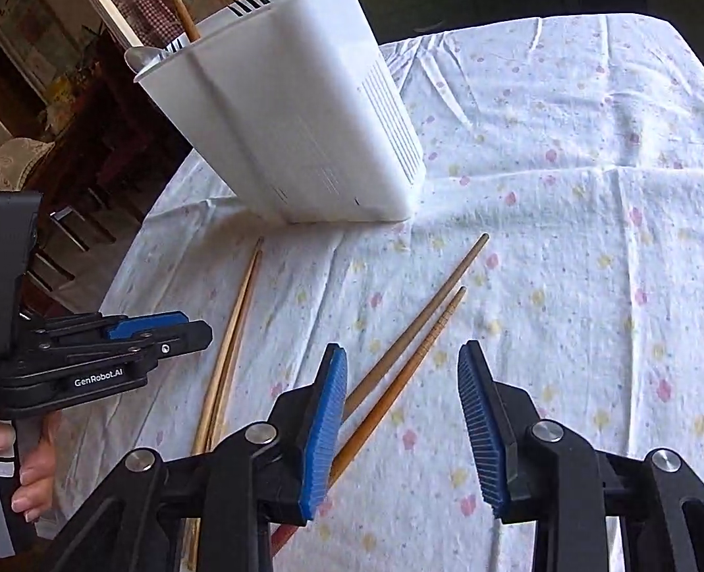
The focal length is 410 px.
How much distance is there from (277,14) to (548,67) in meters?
0.254

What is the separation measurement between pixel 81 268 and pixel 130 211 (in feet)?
2.813

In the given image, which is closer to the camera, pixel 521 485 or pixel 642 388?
pixel 521 485

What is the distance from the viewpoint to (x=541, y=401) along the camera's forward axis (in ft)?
0.540

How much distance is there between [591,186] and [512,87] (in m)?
0.134

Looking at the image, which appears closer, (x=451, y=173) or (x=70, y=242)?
(x=451, y=173)

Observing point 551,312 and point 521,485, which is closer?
point 521,485

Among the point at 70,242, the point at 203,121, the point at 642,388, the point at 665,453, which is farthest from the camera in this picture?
the point at 70,242

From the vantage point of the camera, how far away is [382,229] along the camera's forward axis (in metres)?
0.263

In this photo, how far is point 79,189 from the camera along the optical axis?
203.6 cm

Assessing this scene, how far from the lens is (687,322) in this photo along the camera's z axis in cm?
14.4

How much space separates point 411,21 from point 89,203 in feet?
8.711

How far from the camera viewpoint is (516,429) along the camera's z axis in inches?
3.15

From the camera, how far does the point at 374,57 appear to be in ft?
0.634

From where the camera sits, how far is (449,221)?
0.775 ft

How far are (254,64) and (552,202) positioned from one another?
7.03 inches

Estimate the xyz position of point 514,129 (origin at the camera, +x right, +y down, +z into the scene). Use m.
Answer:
(0.116, -0.112, 0.260)

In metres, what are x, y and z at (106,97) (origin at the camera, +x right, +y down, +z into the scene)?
(-1.369, -0.975, 1.738)

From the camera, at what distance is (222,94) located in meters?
0.199

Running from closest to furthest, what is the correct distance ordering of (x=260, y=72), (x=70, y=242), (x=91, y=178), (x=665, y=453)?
(x=665, y=453) < (x=260, y=72) < (x=91, y=178) < (x=70, y=242)

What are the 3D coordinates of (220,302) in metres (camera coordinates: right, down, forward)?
(-0.100, 0.014, 0.300)

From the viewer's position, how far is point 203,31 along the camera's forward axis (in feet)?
0.740

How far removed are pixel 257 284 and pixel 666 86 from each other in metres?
0.351
